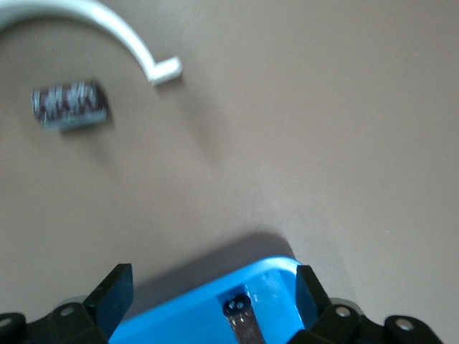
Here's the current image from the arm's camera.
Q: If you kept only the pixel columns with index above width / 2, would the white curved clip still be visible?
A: No.
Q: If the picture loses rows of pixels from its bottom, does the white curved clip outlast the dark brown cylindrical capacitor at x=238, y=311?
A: Yes.
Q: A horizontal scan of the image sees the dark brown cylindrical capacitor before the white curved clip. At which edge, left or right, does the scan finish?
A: Left.
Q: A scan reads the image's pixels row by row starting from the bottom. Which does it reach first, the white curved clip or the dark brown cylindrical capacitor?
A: The dark brown cylindrical capacitor.
